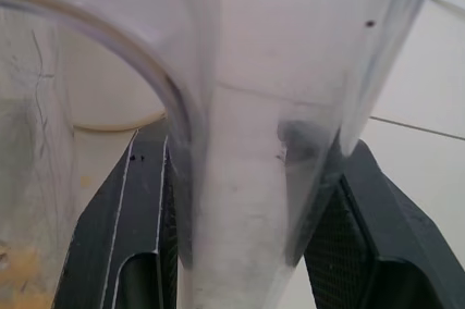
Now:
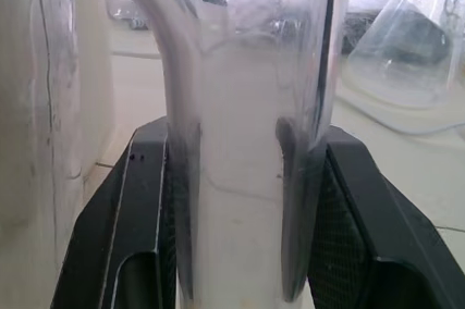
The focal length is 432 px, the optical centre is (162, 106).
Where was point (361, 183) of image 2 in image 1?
on the gripper
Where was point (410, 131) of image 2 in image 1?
out of view
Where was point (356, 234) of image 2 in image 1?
on the gripper
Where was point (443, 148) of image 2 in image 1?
out of view
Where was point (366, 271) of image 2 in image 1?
on the gripper
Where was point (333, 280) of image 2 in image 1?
on the gripper
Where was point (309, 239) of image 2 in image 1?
on the gripper
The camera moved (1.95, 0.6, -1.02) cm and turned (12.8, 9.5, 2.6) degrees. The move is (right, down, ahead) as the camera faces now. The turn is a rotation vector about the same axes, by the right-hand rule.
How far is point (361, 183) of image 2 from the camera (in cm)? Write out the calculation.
Same point in image 1: it moves with the camera, so can't triangulate
Depth by eye ≈ 6.7 cm
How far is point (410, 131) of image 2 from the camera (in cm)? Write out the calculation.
Same point in image 1: out of view, so can't triangulate
Depth by eye ≈ 38.0 cm
